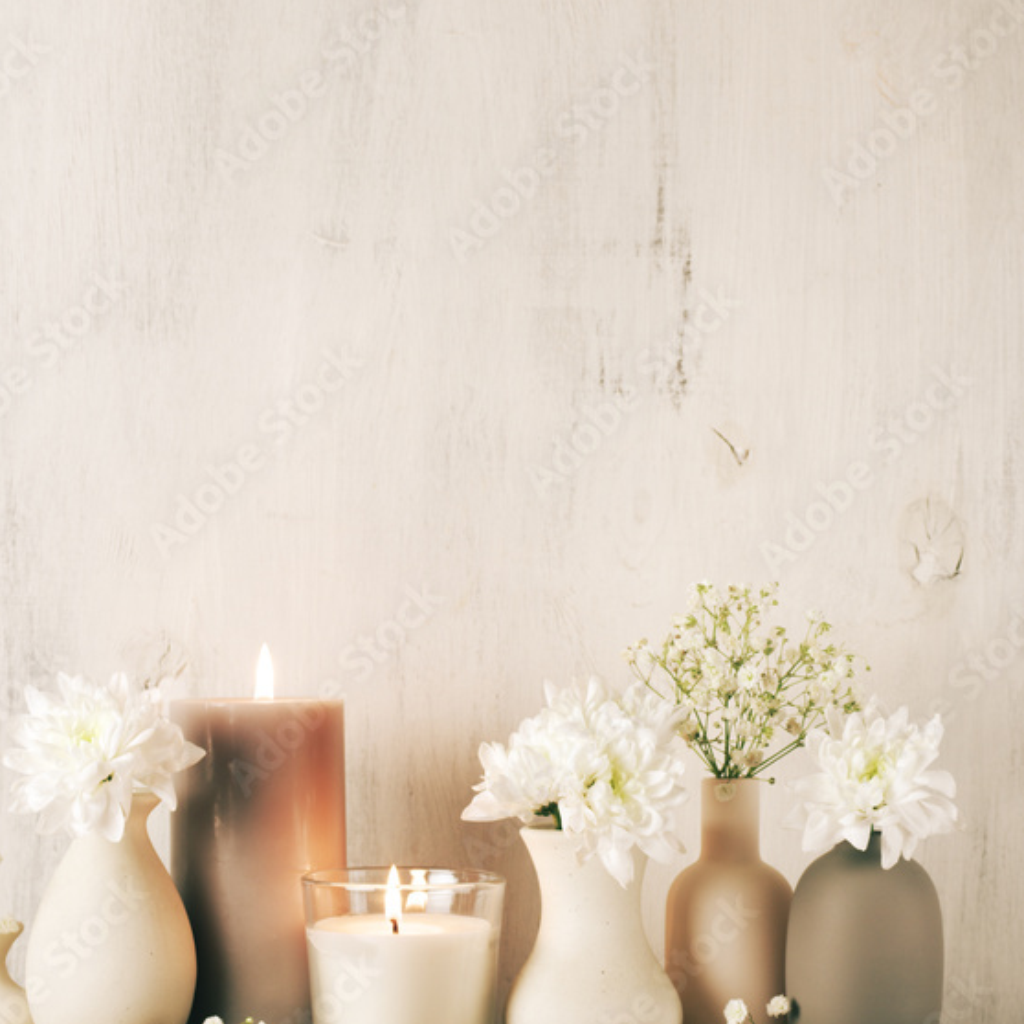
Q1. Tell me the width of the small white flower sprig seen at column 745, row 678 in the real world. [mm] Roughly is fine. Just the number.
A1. 102

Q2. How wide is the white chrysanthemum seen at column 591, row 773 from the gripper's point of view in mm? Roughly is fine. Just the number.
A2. 84

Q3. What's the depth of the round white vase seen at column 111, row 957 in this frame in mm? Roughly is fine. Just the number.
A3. 863

